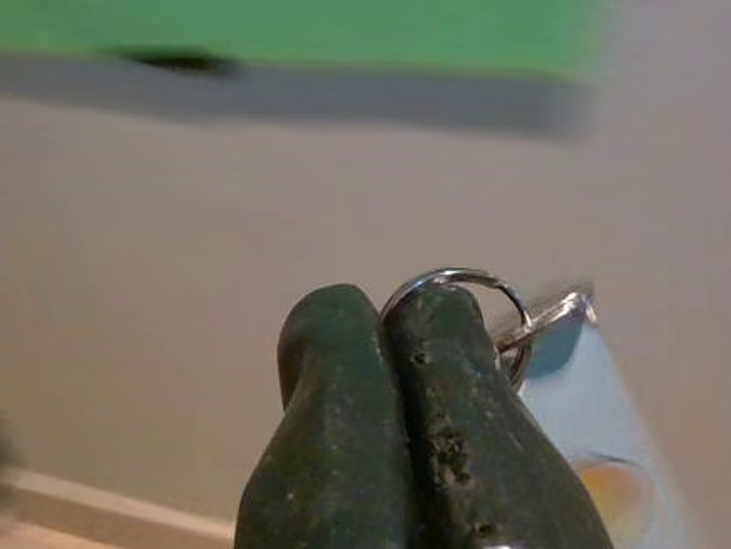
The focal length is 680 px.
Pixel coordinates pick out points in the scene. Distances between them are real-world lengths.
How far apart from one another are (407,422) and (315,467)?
1.4 centimetres

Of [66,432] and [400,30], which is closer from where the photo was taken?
[400,30]

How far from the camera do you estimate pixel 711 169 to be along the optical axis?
1.409ft

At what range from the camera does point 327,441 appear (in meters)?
0.063

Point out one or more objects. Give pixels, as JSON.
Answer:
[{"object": "key ring", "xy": [467, 277]}, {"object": "pale tag", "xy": [584, 430]}]

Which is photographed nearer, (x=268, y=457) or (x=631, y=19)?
(x=268, y=457)

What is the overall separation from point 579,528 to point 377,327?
3.6 centimetres

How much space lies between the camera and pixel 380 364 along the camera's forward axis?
0.077 meters

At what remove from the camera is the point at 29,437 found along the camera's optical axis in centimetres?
79.5

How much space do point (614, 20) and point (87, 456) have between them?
714 millimetres

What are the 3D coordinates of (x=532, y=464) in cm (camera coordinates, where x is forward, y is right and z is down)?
(6.3, 1.5, 1.7)

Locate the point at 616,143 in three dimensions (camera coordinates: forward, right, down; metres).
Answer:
(0.428, 0.156, -0.082)

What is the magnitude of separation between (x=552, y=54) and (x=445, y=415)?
37.2 cm

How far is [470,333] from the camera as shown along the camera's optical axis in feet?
0.267

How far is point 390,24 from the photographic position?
15.80 inches

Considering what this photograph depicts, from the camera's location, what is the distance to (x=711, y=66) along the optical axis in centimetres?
39.3

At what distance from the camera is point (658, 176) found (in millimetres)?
437

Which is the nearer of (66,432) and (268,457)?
(268,457)
